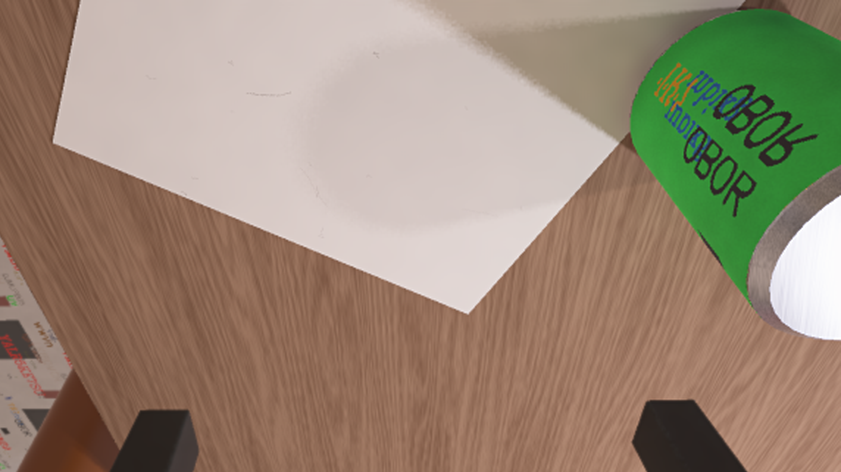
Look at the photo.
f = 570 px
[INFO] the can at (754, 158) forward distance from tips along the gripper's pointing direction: 7.8 cm.
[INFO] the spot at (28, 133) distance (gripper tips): 23.5 cm.
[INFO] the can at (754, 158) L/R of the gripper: Right.
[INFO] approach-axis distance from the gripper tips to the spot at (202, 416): 19.4 cm.
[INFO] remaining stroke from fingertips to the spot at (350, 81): 16.5 cm.
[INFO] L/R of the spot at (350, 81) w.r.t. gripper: Left.
